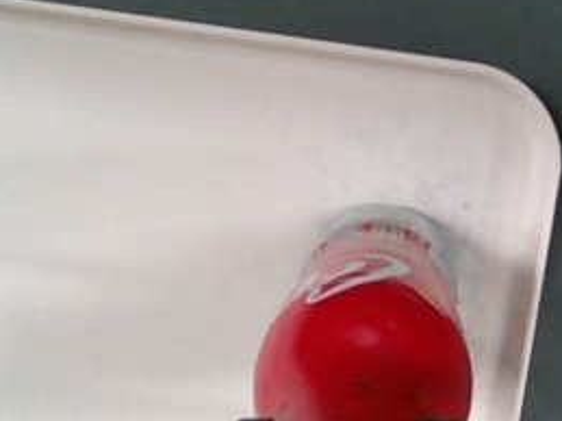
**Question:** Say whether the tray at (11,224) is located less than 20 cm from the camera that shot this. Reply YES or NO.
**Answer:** NO

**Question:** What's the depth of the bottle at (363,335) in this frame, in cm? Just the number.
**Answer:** 17.1

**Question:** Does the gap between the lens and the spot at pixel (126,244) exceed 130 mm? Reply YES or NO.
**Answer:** YES

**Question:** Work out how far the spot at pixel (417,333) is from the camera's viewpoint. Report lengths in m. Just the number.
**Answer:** 0.174

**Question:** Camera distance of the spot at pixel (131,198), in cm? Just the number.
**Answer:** 31.9

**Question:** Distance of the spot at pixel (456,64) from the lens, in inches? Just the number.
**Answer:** 11.3

